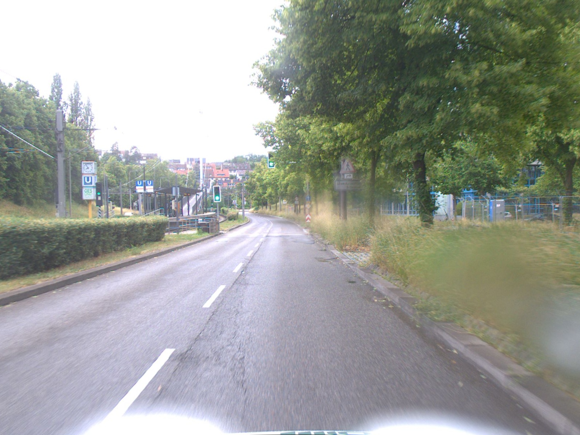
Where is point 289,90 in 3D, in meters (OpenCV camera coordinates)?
(-0.01, -3.03, 14.66)

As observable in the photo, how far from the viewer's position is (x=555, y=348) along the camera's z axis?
16.5ft

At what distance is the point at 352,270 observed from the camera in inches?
645

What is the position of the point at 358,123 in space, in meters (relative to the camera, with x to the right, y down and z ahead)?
(2.12, -2.78, 18.11)

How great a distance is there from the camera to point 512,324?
6.34 m

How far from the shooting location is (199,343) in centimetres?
696

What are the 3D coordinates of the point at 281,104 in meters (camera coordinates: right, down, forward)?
(-0.21, -2.63, 14.24)

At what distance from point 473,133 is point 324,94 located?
12.7 ft

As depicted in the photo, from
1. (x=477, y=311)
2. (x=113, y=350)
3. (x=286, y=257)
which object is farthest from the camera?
(x=286, y=257)

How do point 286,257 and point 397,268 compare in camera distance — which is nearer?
point 397,268

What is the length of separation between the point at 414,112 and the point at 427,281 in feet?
14.1

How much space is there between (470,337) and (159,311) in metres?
4.91

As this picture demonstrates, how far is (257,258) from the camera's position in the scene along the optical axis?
20.5 meters

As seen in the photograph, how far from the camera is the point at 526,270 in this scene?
633 cm

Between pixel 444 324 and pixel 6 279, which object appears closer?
pixel 444 324

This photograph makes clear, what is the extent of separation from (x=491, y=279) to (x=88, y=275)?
10.0 metres

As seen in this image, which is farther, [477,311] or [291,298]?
[291,298]

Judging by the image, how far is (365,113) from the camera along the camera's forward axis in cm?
1598

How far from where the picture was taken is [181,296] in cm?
1083

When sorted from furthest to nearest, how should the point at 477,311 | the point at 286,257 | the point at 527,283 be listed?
the point at 286,257 → the point at 477,311 → the point at 527,283

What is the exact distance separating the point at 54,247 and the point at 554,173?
1133 inches

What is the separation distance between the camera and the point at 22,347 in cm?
683

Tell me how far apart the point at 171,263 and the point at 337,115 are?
685 cm
